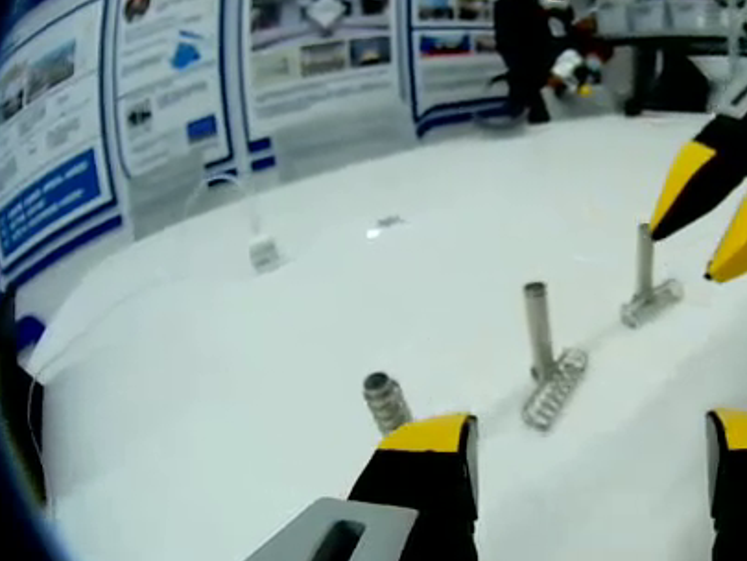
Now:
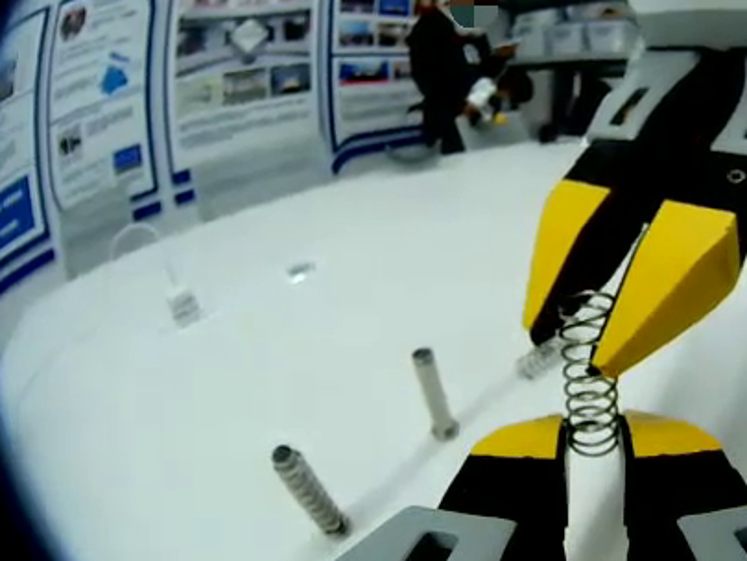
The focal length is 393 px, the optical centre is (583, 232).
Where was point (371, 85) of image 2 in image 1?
[453, 57]
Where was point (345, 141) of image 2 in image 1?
[428, 111]
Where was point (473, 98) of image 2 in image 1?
[558, 70]
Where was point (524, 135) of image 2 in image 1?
[610, 108]
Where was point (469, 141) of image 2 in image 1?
[555, 111]
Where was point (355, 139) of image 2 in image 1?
[437, 109]
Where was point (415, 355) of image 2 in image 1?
[527, 288]
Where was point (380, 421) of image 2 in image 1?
[476, 362]
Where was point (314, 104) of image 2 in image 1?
[395, 75]
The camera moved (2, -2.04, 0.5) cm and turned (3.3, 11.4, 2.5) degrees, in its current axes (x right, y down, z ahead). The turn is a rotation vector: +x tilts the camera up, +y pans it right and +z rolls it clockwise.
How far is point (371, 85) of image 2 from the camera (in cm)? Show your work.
In image 1: (453, 57)
Lens distortion: too large to triangulate
Estimated depth ≈ 202.0 cm
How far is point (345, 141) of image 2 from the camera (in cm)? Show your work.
In image 1: (428, 111)
Lens distortion: too large to triangulate
Estimated depth ≈ 195.2 cm
